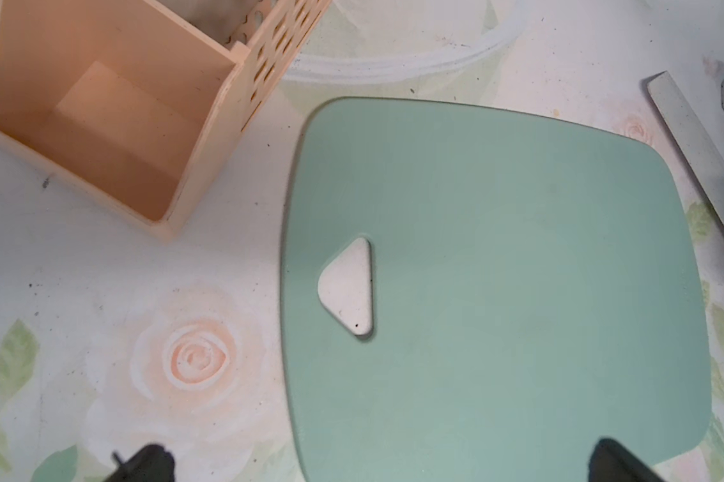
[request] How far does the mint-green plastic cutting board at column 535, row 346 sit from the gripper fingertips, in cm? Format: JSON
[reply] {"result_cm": 23.2}
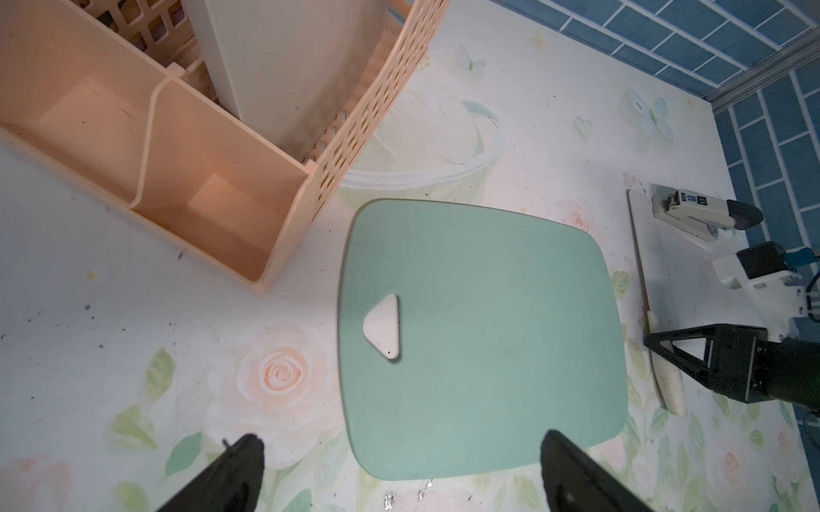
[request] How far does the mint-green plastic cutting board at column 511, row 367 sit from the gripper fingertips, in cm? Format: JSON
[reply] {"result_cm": 23.1}
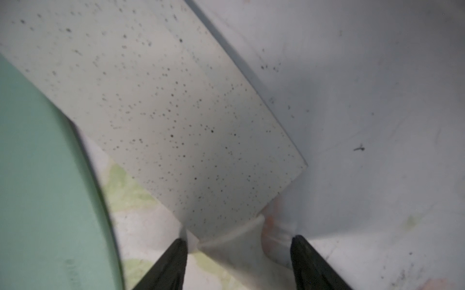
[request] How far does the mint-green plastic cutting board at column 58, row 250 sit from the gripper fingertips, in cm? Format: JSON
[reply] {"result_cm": 10.1}
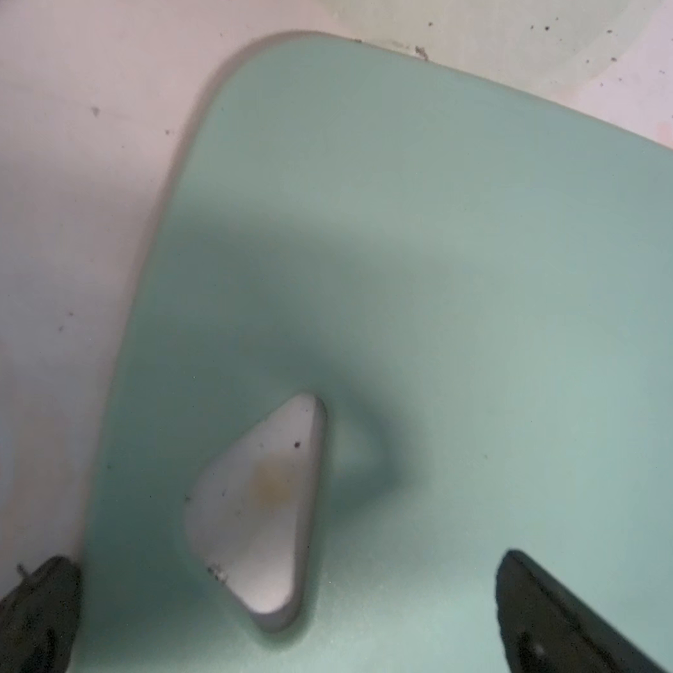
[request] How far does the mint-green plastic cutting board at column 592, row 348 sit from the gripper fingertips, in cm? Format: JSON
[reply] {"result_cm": 10.9}
